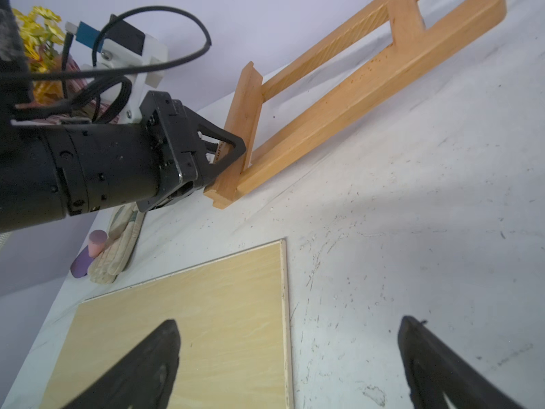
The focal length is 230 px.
The camera is separated from the point at (218,240) by 12.7 inches.
From the viewpoint of this photo, the point at (14,114) is 5.0 inches away.
A straight line from the point at (352,330) to the point at (531,366) would be 4.1 inches long.
From where the picture was taken, the point at (531,366) is about 4.9 inches away.
From the lens, the point at (451,203) is about 7.1 inches away.
From the viewpoint of this photo, the point at (220,149) is 10.1 inches away.
The range from the camera to the point at (145,201) is 8.2 inches.
The point at (352,330) lies at roughly 7.3 inches from the camera.
